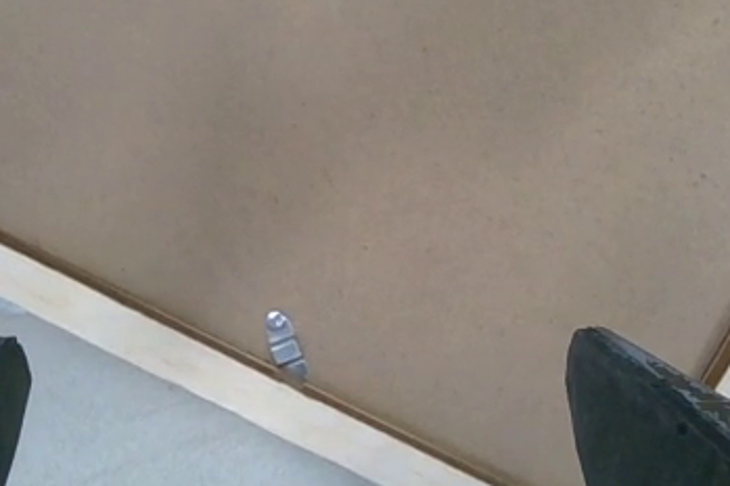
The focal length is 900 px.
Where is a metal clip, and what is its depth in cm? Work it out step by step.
Position in the image: (283, 344)
Endpoints: (271, 310), (296, 379)
Apparent size = √((296 - 271)² + (379 - 310)²) = 73 px
True size ≈ 2.3 cm
Depth = focal length · true size / apparent size = 900 · 2.3 / 73 = 28.4 cm
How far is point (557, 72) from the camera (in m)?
0.259
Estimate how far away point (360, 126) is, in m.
0.263
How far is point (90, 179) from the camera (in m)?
0.268
